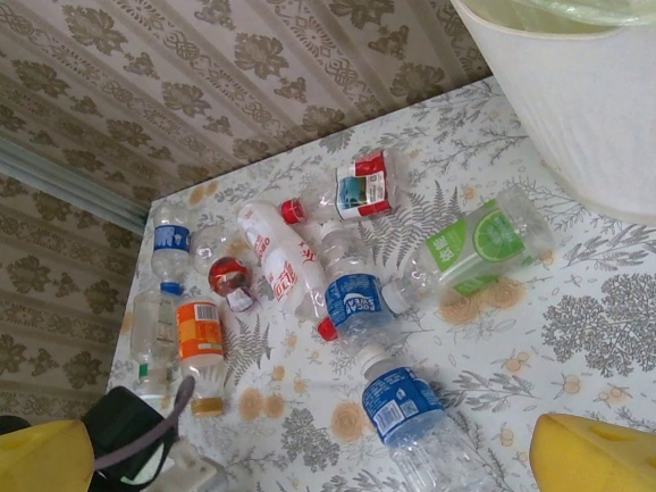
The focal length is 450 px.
(1) If the blue-labelled bottle at x=451, y=483 and the white-labelled bottle at x=292, y=267 were accidentally swapped, on which side of the blue-labelled bottle at x=451, y=483 would the white-labelled bottle at x=292, y=267 then be, left or right?
[A] right
[B] left
Solution: A
(2) Would sliding the blue-labelled bottle at x=451, y=483 rightward in the image start closing the horizontal gap to the white-labelled bottle at x=292, y=267?
[A] no
[B] yes
Solution: A
